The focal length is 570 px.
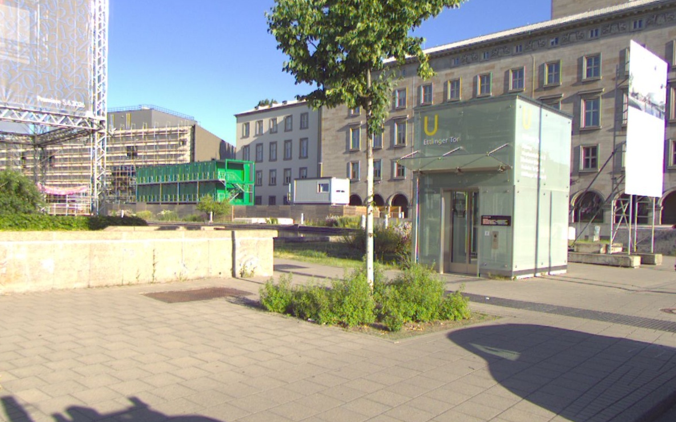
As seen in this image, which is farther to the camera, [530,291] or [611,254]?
[611,254]

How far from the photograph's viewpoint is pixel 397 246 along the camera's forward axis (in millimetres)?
20677

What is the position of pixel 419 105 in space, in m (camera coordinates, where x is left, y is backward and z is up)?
(-2.12, -15.56, 2.73)

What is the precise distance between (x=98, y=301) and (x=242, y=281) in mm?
3149

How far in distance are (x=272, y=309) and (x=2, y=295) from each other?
395 centimetres

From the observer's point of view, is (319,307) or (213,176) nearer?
(319,307)

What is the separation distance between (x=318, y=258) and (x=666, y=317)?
31.1 feet

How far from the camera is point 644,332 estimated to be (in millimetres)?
7718

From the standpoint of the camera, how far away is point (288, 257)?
53.3 ft

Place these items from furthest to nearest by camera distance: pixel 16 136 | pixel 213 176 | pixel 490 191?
pixel 213 176
pixel 16 136
pixel 490 191

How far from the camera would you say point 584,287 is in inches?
479

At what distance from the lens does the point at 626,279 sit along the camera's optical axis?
47.2 ft

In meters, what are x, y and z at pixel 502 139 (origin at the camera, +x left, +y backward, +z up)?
(-3.87, -14.13, 1.64)

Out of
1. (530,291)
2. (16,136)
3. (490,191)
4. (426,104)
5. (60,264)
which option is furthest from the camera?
(16,136)

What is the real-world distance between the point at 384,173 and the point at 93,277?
6405 cm

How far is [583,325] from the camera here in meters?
7.95

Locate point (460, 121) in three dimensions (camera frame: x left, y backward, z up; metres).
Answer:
(-3.04, -14.82, 2.17)

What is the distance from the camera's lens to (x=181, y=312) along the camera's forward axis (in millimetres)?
7223

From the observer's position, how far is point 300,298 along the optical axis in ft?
25.4

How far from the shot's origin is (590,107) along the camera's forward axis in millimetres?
56913

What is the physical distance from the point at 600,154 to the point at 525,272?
46.5 metres

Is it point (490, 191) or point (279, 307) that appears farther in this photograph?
point (490, 191)

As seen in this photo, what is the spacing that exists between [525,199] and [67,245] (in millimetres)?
10375
